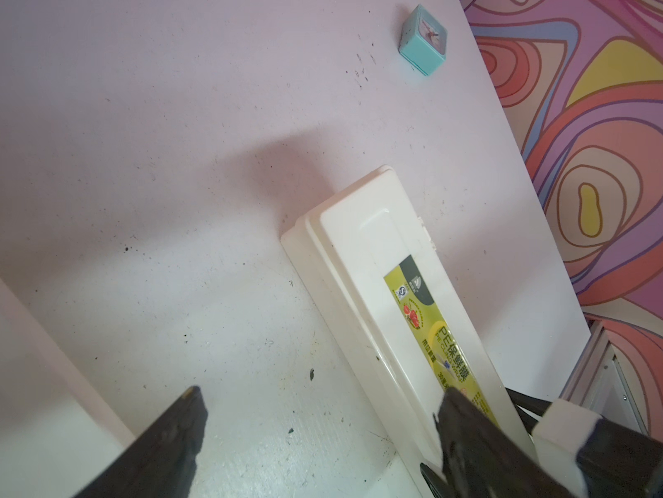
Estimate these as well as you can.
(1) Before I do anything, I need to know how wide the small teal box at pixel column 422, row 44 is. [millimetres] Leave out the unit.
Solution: 76
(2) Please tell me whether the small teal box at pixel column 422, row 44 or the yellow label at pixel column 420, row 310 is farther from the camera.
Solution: small teal box
